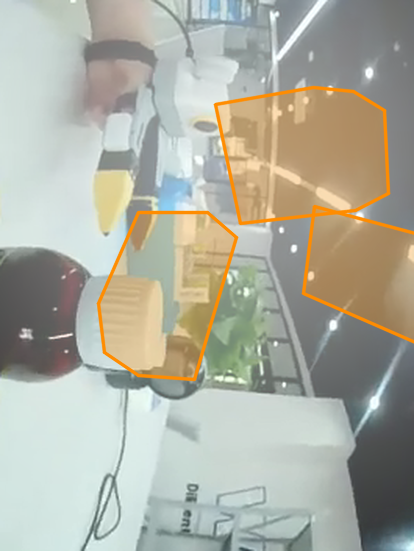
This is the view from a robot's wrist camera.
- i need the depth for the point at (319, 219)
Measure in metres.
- around 5.30 meters
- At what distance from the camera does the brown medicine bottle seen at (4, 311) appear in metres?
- around 0.08 meters
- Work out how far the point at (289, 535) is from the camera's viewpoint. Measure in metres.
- around 2.04 meters
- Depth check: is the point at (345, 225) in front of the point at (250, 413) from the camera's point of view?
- no
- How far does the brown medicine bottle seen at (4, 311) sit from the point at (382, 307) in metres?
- around 3.76 meters
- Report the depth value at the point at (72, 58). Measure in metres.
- around 0.25 meters
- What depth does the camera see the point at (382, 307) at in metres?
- around 3.25 meters
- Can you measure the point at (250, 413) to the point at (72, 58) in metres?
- around 3.38 meters
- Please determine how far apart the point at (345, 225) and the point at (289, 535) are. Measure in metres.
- around 3.80 meters
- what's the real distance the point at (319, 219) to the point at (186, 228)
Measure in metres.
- around 5.20 meters
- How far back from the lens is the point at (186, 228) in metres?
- around 0.55 meters
